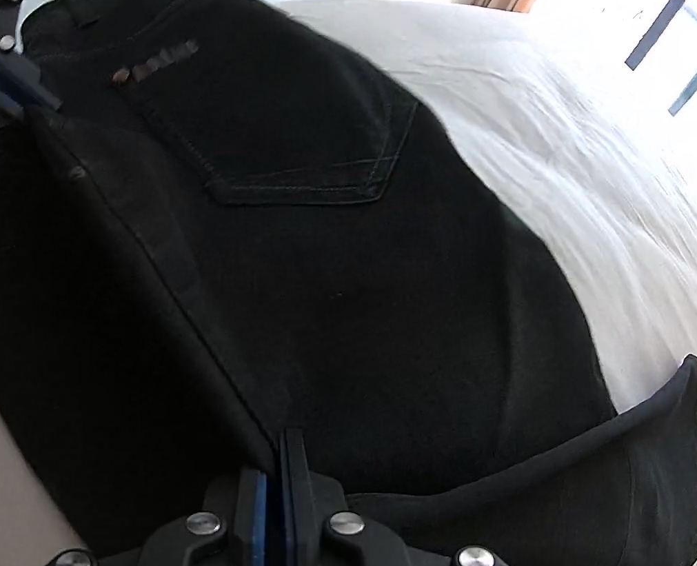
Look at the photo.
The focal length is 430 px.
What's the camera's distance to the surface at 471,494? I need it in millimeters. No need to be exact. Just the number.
150
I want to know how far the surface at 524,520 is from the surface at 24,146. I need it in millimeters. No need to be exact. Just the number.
302
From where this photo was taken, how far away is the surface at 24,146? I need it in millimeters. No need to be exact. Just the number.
164
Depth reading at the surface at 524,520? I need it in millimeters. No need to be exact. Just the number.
156
